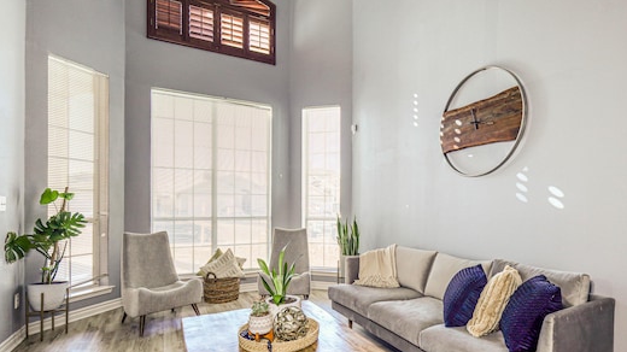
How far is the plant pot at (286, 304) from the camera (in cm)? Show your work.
Opposite edges: (268, 307), (302, 298)
Physical size ~ 21.0 cm
Size in pixels = sqrt((302 - 268)**2 + (307 - 298)**2) = 35 px
Focal length ~ 370 px
Depth = focal length * physical size / size in pixels = 370 * 21.0 / 35 = 222.0 cm
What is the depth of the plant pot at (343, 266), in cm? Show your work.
Opposite edges: (342, 253), (339, 283)
Physical size ~ 41.1 cm
Size in pixels = sqrt((342 - 339)**2 + (283 - 253)**2) = 30 px
Depth = focal length * physical size / size in pixels = 370 * 41.1 / 30 = 506.9 cm
